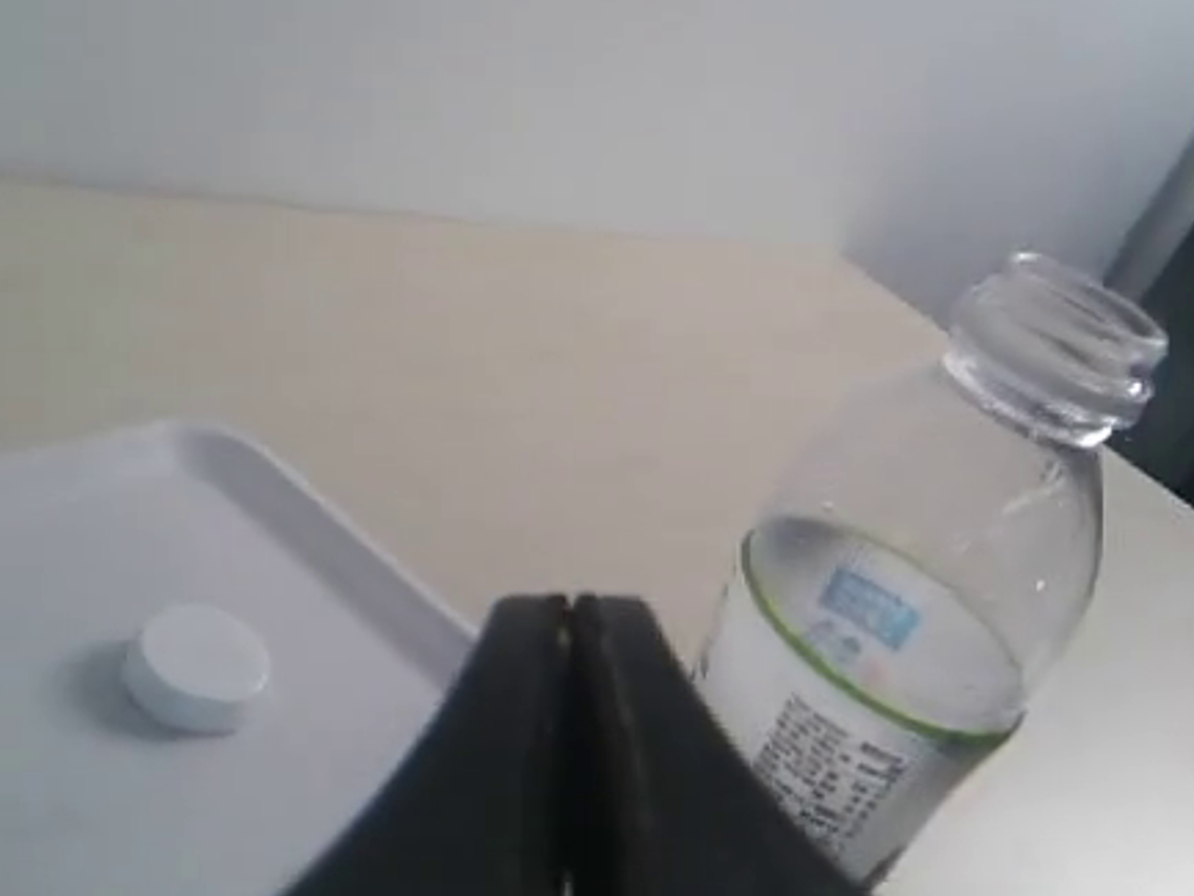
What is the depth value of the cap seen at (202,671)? 38.3 cm
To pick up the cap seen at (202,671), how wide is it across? 3.8 cm
